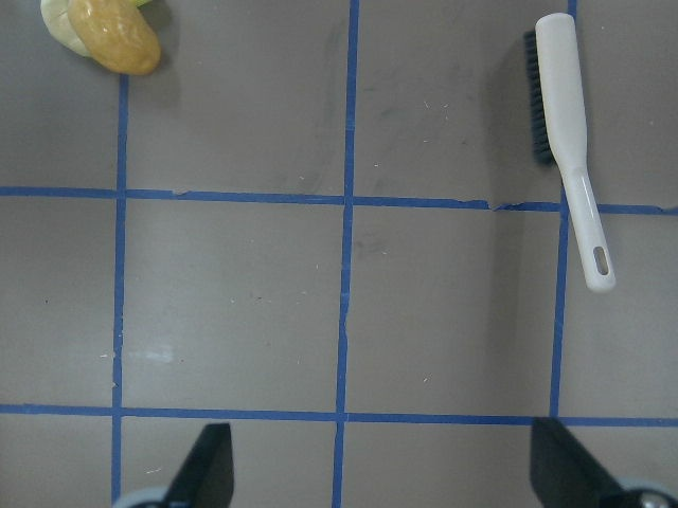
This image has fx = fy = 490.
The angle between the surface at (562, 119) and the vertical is 67°.
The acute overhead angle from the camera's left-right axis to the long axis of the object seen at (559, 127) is 84°.
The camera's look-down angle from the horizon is 87°.
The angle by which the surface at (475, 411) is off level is 0°.
